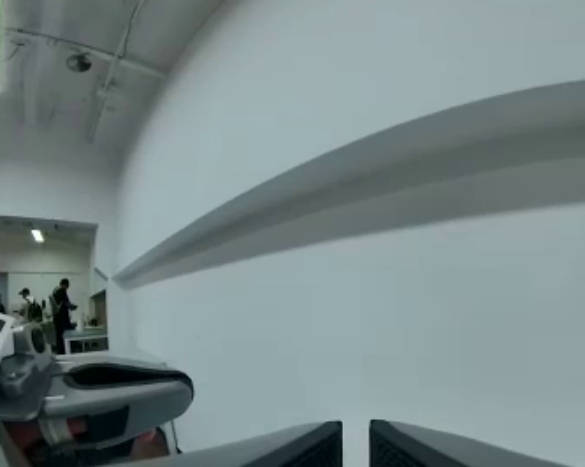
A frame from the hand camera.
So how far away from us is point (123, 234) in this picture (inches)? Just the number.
95.7
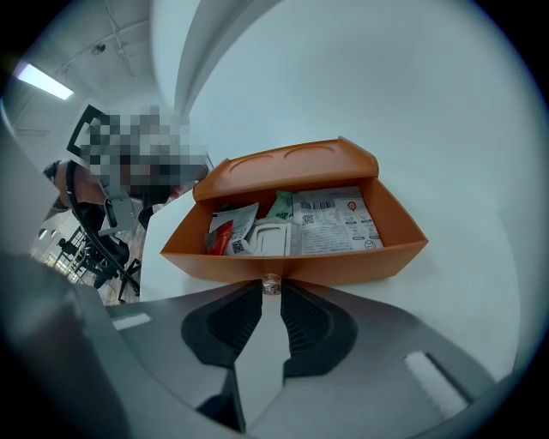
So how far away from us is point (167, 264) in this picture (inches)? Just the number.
7.2
